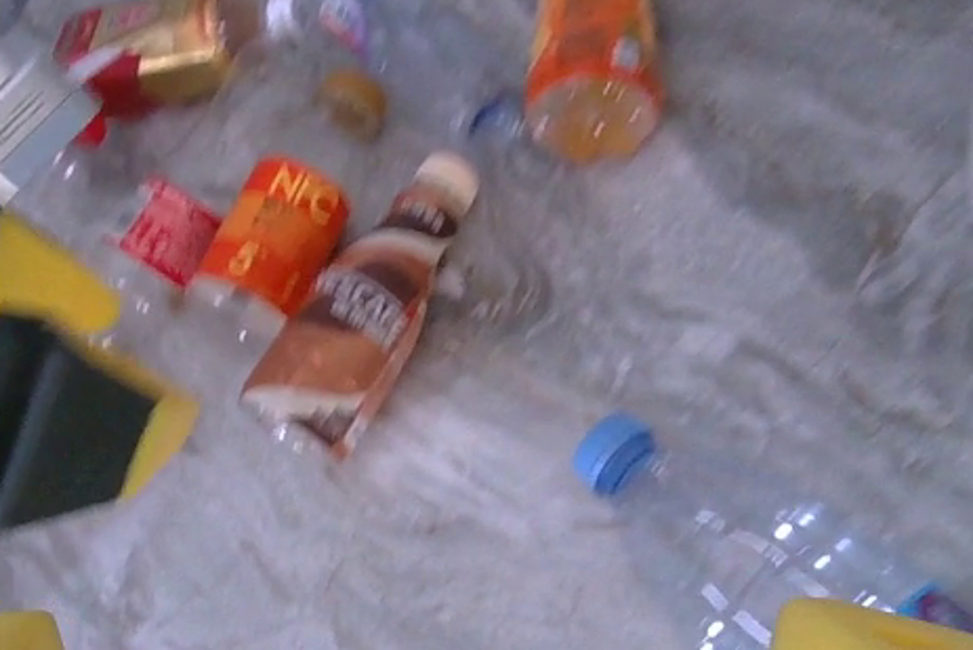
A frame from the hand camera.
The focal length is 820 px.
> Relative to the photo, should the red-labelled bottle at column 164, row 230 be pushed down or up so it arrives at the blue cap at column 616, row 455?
Down.
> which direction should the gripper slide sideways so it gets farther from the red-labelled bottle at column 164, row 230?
Right.
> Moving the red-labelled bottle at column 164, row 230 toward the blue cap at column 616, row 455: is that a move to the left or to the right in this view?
Right.
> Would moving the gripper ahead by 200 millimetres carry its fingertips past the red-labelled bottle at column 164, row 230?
No.
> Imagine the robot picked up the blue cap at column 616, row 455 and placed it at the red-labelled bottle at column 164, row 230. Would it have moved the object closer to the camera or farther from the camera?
Farther.
